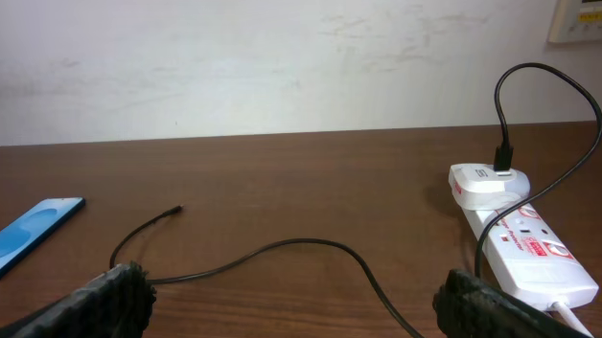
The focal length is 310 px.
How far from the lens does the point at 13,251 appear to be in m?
0.38

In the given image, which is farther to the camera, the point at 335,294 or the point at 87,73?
the point at 87,73

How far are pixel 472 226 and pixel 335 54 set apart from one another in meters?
0.37

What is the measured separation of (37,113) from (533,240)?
92.1 cm

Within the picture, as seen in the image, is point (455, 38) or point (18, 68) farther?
point (18, 68)

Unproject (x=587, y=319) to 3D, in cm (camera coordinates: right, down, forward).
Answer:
(22.8, 12.0, 25.0)

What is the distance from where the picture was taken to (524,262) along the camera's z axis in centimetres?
27.1

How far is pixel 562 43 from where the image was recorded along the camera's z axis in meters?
0.52

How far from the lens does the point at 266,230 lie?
381mm

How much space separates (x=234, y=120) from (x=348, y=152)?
0.831ft

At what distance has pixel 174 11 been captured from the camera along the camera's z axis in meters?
0.56

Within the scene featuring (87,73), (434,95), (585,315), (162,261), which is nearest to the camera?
(585,315)

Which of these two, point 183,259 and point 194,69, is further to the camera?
point 194,69

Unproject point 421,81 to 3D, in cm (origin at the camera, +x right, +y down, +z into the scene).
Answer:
(22.0, -16.0, 56.9)

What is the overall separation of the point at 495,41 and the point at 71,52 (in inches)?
31.27

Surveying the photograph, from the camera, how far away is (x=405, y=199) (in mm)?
411

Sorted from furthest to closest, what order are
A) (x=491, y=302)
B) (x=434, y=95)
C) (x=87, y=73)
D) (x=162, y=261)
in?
(x=87, y=73) → (x=434, y=95) → (x=162, y=261) → (x=491, y=302)

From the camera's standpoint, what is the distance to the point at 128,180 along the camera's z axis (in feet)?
1.73

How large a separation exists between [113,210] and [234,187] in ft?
0.58

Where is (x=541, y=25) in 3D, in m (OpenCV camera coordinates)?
(0.392, -0.235, 0.507)

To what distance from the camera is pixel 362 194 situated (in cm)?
42.9

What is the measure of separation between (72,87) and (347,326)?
28.32 inches

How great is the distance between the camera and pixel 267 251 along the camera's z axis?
1.145 ft
